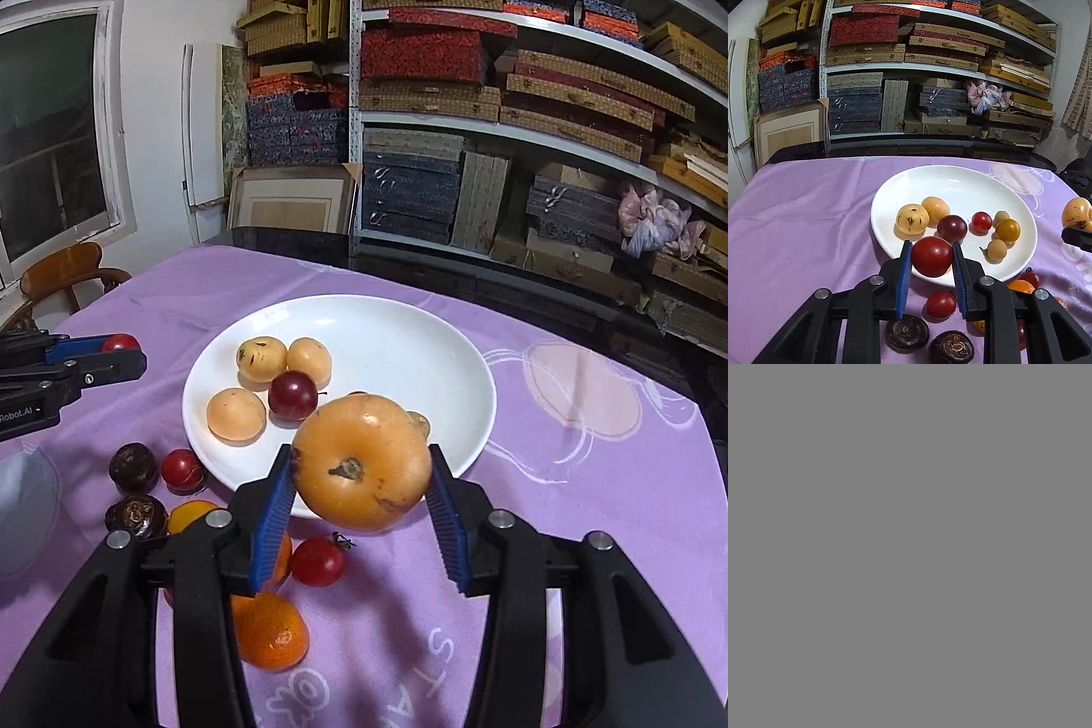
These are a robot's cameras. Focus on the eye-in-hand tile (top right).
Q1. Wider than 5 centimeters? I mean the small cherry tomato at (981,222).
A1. nope

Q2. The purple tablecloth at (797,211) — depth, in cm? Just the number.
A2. 27.0

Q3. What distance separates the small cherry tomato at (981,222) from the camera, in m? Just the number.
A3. 0.264

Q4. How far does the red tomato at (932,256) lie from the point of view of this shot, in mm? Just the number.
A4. 105

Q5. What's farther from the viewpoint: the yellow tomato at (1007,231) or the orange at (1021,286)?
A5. yellow tomato

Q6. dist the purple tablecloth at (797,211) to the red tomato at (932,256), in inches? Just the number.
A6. 11.7

